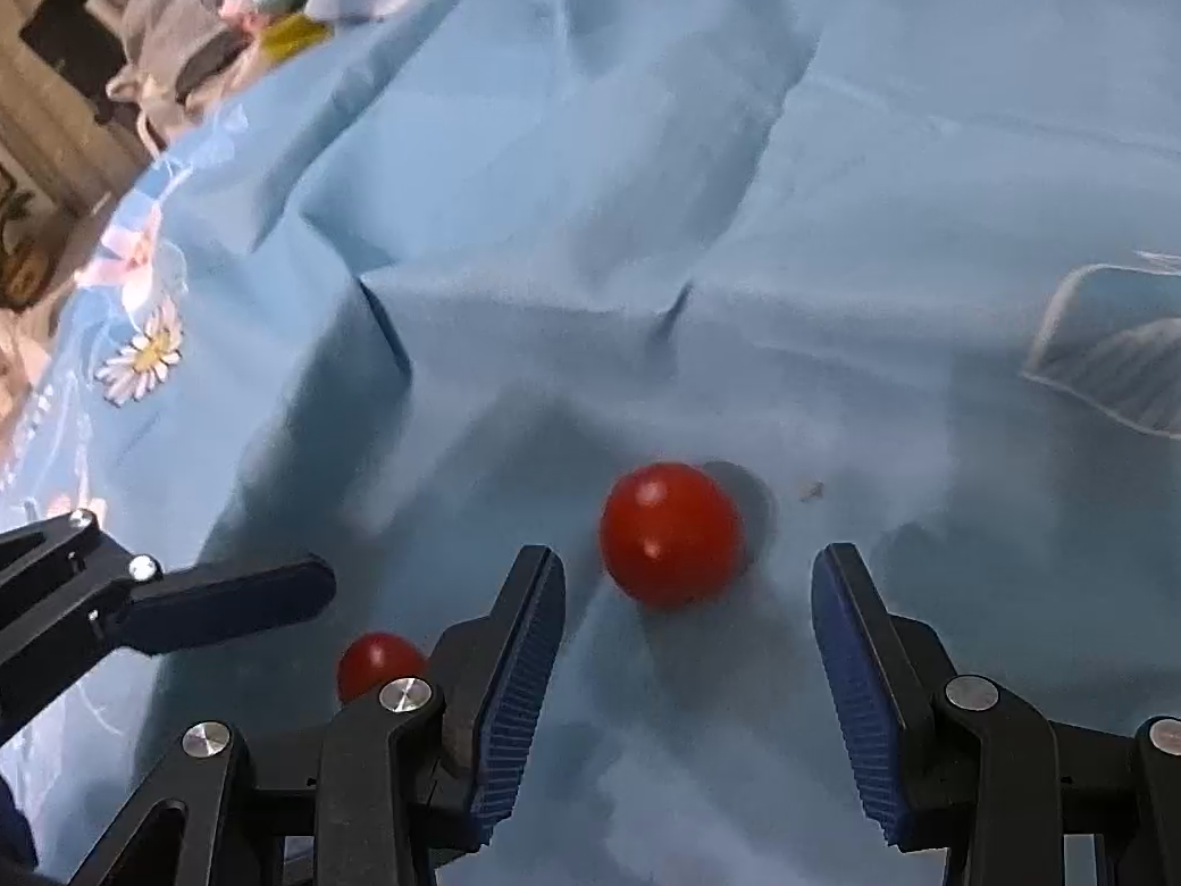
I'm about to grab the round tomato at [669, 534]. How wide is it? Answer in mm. 31 mm
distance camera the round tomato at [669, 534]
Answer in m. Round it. 0.14 m
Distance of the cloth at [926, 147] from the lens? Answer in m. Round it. 0.20 m
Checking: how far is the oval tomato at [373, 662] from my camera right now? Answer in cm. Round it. 14 cm
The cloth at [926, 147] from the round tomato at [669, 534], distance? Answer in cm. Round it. 14 cm
